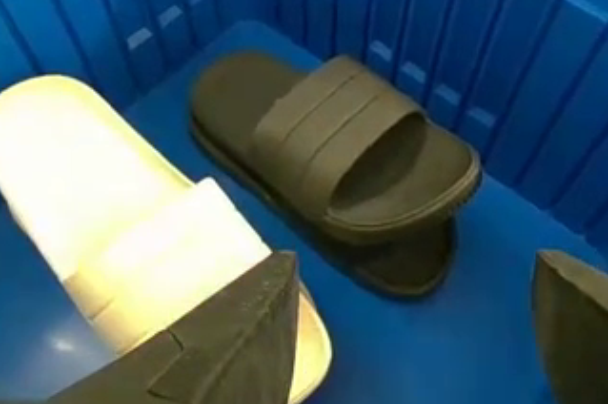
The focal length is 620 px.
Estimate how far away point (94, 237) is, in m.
0.336
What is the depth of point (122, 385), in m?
0.060
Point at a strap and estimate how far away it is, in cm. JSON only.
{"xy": [342, 107], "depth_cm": 36.1}
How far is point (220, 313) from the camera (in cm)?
7.9
